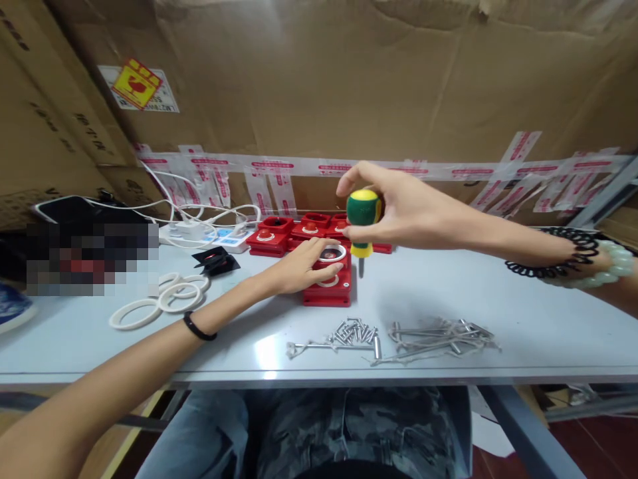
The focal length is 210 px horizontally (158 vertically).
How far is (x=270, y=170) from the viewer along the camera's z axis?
1.406 feet

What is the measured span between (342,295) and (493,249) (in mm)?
224

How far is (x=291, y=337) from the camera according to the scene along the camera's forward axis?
0.268 metres

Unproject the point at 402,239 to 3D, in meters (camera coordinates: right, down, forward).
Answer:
(0.058, 0.000, 0.138)

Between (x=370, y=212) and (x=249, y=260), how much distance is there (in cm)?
32.1

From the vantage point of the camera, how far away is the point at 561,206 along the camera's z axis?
441 millimetres

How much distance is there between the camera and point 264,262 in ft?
1.375

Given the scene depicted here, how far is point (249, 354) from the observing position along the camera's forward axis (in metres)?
0.254

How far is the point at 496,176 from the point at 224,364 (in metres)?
0.599

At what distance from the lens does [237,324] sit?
0.295 m

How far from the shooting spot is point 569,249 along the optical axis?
10.0 centimetres

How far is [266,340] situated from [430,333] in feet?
0.677

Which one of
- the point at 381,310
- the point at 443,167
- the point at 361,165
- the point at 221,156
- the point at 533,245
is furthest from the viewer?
the point at 221,156

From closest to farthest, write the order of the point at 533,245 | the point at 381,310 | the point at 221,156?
the point at 533,245, the point at 381,310, the point at 221,156

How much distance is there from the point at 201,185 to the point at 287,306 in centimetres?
39.6

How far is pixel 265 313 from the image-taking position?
1.003ft

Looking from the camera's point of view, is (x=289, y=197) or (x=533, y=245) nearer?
(x=533, y=245)

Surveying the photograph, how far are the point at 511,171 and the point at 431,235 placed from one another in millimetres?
440

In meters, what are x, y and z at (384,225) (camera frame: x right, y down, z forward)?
(0.048, -0.013, 0.147)

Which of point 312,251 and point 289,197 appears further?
point 289,197

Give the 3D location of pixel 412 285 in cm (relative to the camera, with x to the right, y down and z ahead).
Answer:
(15.5, 10.0, 33.4)

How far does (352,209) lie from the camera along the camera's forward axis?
173 millimetres
